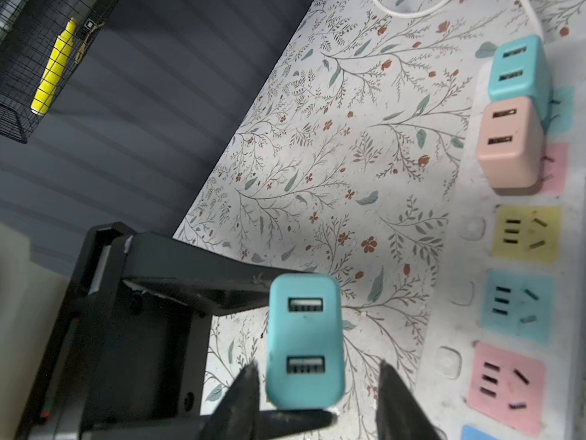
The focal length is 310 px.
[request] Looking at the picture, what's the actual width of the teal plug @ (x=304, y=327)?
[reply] Approx. 2.5 cm.
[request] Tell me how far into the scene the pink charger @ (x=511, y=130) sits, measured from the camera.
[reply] Approx. 17.4 cm.
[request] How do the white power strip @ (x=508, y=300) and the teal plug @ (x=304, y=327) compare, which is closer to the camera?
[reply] The teal plug.
